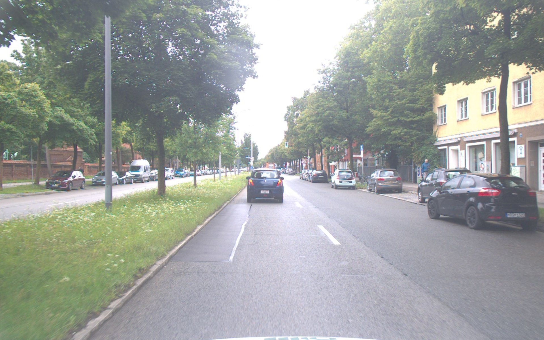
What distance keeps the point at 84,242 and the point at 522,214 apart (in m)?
10.4

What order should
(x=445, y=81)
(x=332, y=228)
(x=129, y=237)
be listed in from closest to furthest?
(x=129, y=237), (x=332, y=228), (x=445, y=81)

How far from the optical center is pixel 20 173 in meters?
49.8

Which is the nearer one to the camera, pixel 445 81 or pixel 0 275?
pixel 0 275

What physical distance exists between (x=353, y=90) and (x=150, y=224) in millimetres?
37563

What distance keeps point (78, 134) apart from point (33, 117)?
273 inches

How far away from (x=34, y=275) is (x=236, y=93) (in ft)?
45.1

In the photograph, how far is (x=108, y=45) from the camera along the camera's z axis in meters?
11.8

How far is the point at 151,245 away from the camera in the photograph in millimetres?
7394

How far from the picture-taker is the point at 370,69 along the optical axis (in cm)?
4310

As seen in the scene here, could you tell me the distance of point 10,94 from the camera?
28.7 metres

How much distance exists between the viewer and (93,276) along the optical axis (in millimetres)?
5399

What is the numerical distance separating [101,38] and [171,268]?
4428mm

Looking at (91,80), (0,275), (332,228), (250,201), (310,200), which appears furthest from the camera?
(310,200)

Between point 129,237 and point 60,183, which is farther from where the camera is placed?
point 60,183

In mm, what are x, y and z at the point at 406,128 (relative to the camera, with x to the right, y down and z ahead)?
(10522, -2986, 37154)

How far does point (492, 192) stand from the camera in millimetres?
11923

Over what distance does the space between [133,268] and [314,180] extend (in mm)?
47797

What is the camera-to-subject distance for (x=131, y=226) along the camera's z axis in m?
8.87

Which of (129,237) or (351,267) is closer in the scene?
(351,267)

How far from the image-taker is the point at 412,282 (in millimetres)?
6218

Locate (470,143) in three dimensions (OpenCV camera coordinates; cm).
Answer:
(1314, -154, 3100)

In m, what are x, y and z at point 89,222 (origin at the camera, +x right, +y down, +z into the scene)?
(-3.99, 1.12, 9.79)
